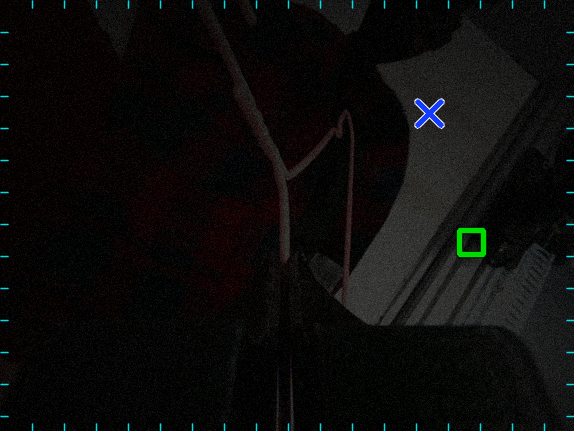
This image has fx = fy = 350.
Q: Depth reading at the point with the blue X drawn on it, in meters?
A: 0.516 metres
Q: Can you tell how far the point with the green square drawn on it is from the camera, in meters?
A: 0.466 metres
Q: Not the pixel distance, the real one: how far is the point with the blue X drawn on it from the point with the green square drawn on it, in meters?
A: 0.194 metres
